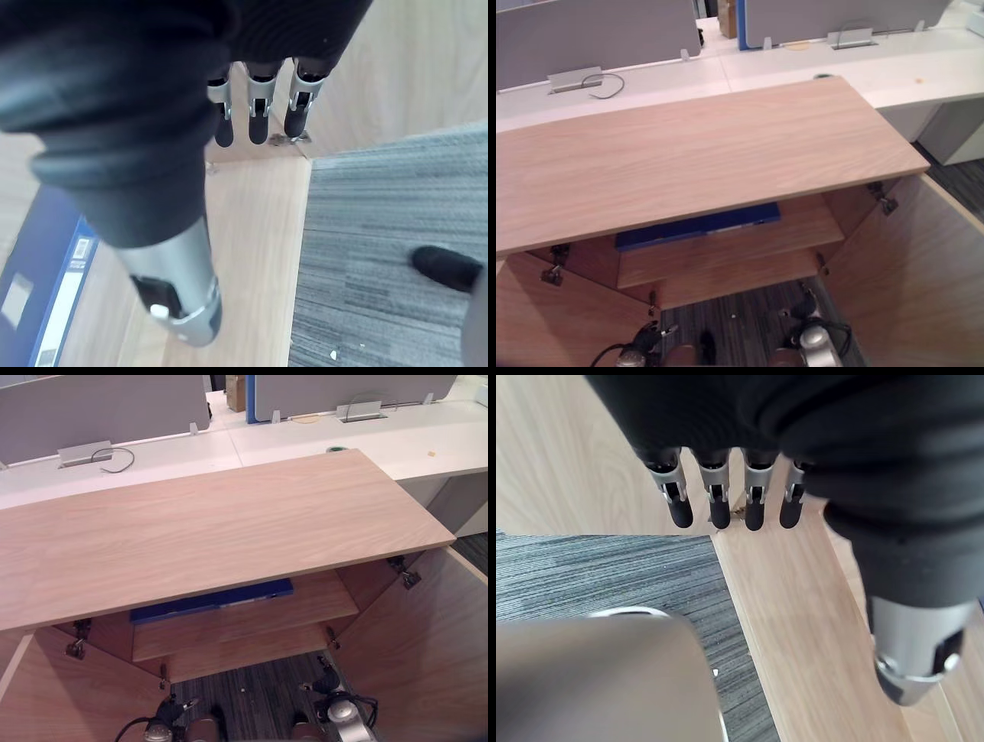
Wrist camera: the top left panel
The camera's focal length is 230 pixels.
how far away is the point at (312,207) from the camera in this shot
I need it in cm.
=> The camera is 66.7 centimeters from the point at (312,207).
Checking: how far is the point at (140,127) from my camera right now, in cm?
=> 4.3 centimeters from the camera.
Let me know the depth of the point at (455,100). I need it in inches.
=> Roughly 16.8 inches from the viewpoint.
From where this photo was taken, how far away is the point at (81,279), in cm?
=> Approximately 31.3 centimeters.
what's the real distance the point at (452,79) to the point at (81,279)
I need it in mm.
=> I'd say 659 millimeters.
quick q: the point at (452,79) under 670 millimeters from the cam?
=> Yes.
